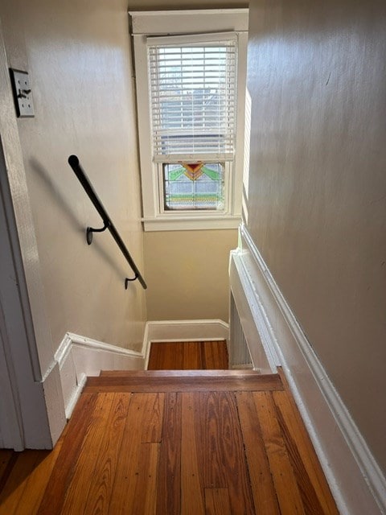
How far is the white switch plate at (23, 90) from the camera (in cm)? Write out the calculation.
Edge pixels: (18, 69), (26, 118)
Physical span: about 13.2 cm
Span in the image = sqrt((26 - 18)^2 + (118 - 69)^2) = 50 px
Focal length: about 370 px
Distance = focal length * physical span / span in the image = 370 * 13.2 / 50 = 97.7 cm
